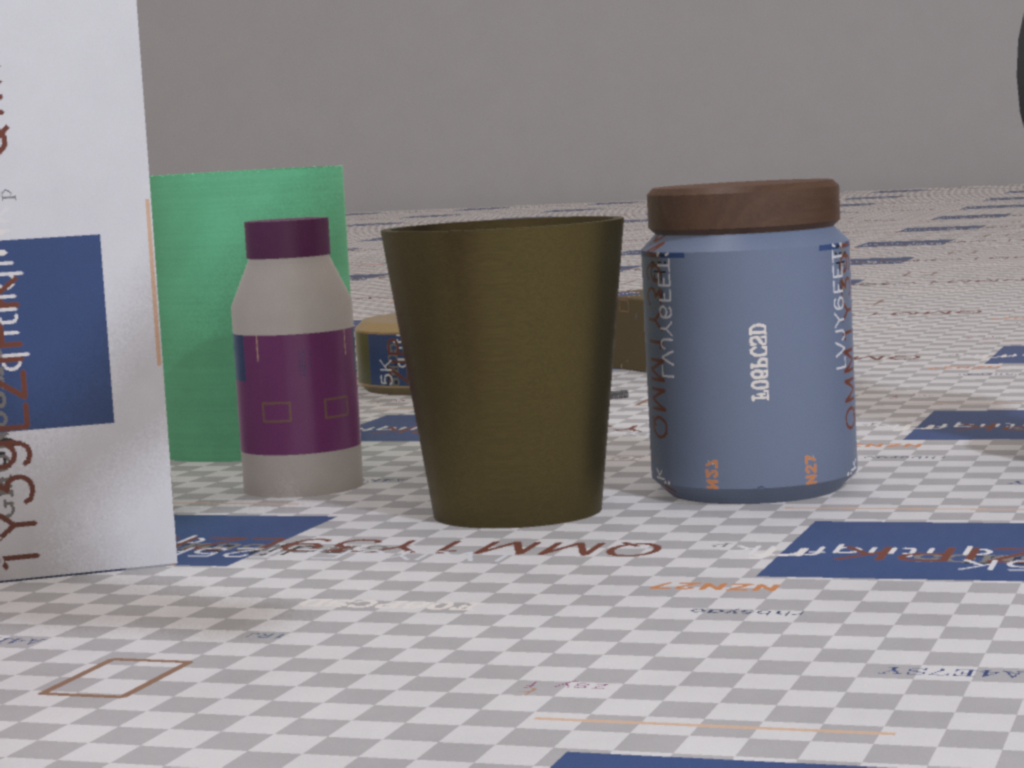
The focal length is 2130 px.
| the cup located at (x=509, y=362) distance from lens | 65.1 cm |
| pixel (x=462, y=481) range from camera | 66.5 cm |
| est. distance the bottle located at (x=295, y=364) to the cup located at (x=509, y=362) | 11.6 cm |
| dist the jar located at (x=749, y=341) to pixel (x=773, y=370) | 1.2 cm |
